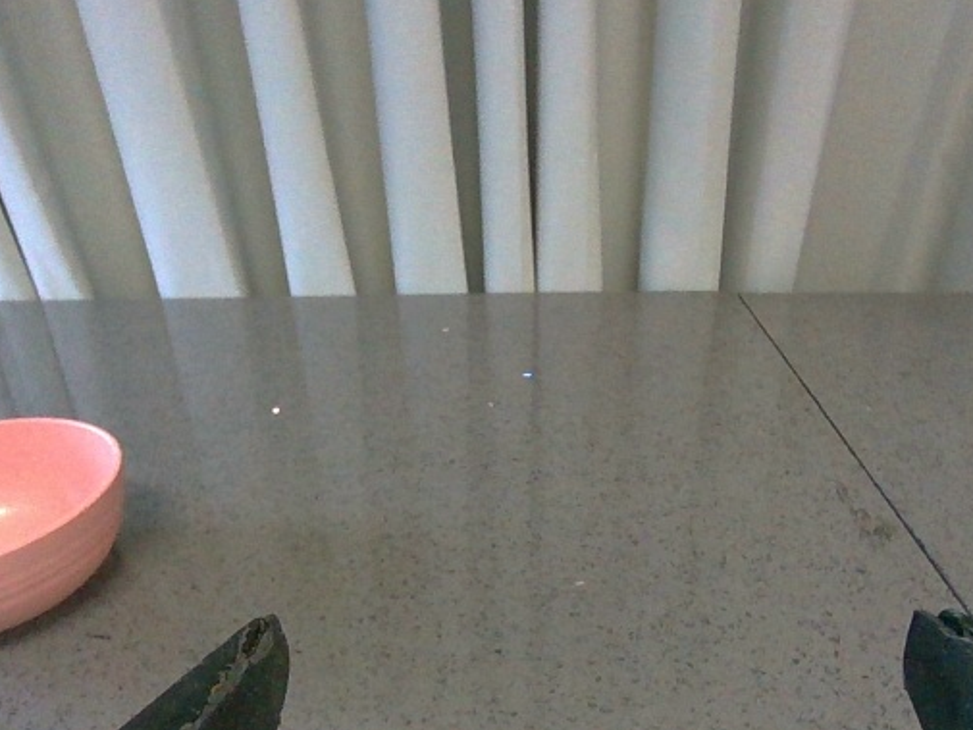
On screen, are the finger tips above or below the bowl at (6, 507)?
In the picture, the finger tips are below the bowl at (6, 507).
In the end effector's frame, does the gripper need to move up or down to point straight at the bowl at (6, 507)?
To aim directly at the bowl at (6, 507), the end effector must shift, in its own frame, down.
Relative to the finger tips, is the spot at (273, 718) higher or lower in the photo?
The spot at (273, 718) is lower in the photo.
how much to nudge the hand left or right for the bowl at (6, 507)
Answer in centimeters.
To be in line with the bowl at (6, 507), the fingertips should slide 27 centimeters to the left.
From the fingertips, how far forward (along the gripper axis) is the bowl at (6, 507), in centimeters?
For the fingertips to be even with the bowl at (6, 507), the arm must advance 25 centimeters.
